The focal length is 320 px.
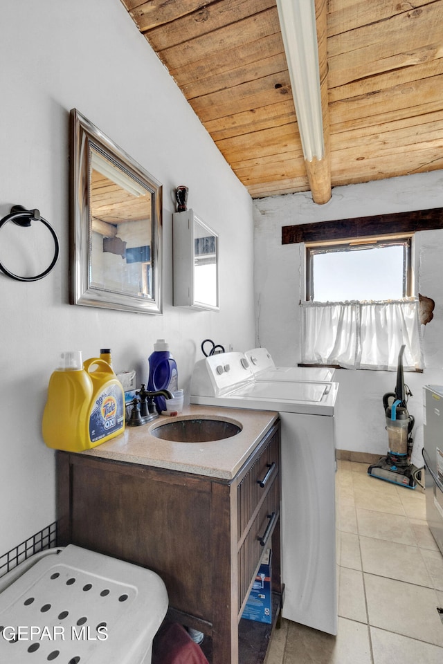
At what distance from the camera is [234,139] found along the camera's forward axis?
229 centimetres

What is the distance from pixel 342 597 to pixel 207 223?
2.17m

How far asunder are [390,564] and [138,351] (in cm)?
179

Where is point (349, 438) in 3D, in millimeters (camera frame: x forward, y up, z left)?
(3037, -1003, -1212)

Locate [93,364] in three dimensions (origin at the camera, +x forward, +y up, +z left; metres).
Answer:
(1.05, -0.10, 0.42)

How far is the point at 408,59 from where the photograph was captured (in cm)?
165

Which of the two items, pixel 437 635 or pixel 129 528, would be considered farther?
pixel 437 635

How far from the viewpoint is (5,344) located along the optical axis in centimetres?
85

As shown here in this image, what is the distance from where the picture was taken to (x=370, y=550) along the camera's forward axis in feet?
6.15

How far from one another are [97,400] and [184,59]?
1731 mm

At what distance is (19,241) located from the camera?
35.0 inches

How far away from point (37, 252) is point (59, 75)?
0.59 metres

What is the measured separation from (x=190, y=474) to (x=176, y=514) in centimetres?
13

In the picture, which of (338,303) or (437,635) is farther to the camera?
(338,303)

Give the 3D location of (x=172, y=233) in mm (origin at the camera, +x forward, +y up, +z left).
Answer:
(1689, 518, 260)

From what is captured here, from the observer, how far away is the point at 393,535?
2006mm

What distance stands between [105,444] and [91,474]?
0.09 metres

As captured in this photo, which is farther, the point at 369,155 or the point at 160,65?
the point at 369,155

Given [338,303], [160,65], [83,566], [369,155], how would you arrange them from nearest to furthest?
1. [83,566]
2. [160,65]
3. [369,155]
4. [338,303]

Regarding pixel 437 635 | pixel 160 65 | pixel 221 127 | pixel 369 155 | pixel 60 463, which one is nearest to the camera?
pixel 60 463

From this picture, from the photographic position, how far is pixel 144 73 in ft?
4.83

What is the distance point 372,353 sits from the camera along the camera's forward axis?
2.96 metres

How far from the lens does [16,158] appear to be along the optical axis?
0.88 metres
